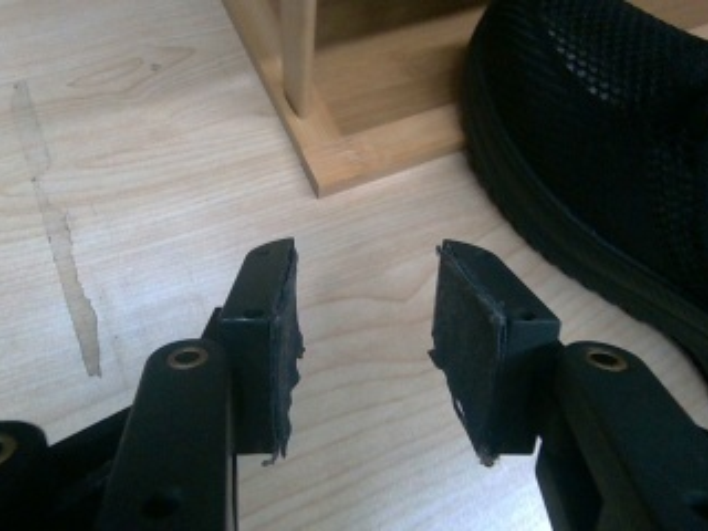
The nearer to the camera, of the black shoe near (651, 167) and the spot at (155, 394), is the spot at (155, 394).
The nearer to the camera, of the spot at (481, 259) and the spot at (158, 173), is the spot at (481, 259).
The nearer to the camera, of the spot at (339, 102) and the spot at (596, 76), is the spot at (596, 76).
